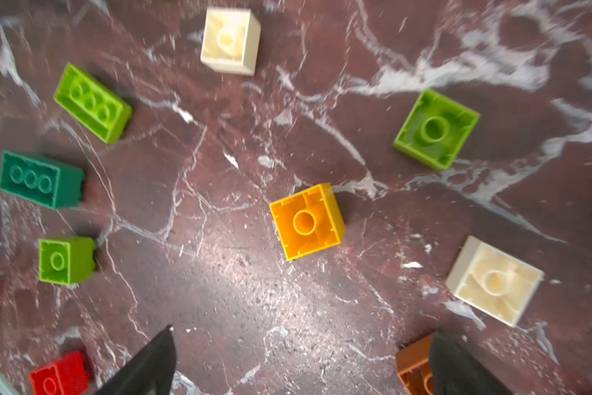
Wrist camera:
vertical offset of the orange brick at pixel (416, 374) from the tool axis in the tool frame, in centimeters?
8 centimeters down
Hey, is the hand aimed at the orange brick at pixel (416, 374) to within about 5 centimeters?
no
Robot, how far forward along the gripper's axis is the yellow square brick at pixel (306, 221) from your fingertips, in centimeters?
roughly 7 centimeters
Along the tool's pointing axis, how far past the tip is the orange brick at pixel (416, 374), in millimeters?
roughly 37 millimeters
